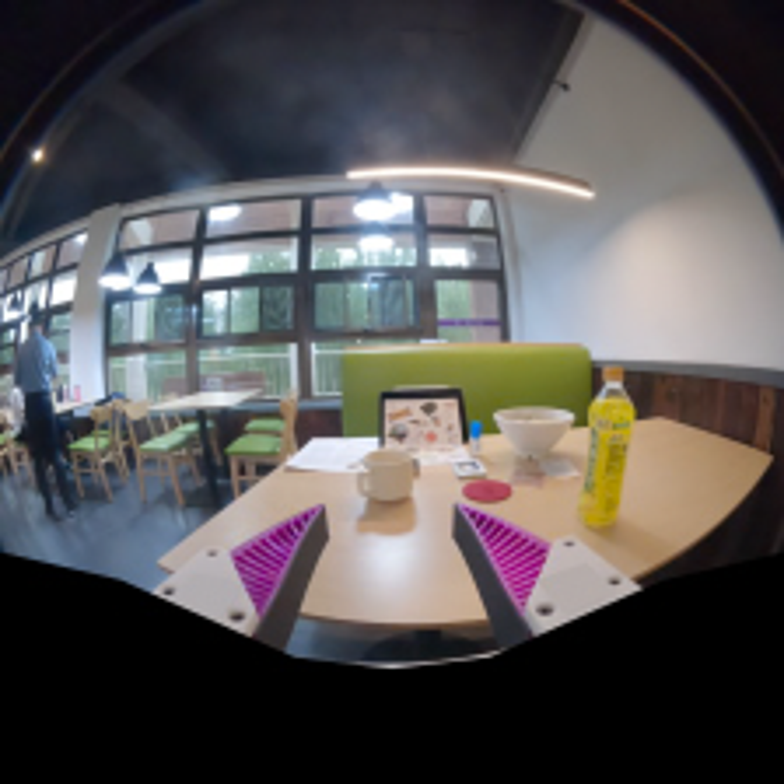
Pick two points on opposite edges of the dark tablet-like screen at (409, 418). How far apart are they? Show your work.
True size ≈ 24.4 cm
Edge pixels: (379, 418), (463, 418)
Size in the image = 463 - 379 = 84 px
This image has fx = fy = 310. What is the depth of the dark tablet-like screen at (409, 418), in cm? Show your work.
Distance from the camera = focal length × true size / size in the image = 310 × 24.4 / 84 = 90.0 cm
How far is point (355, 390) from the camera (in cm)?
142.3
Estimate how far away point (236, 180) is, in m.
2.161
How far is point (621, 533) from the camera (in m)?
0.294
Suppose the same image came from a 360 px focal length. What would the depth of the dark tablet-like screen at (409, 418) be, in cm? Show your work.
Distance from the camera = focal length × true size / size in the image = 360 × 24.4 / 84 = 104.6 cm
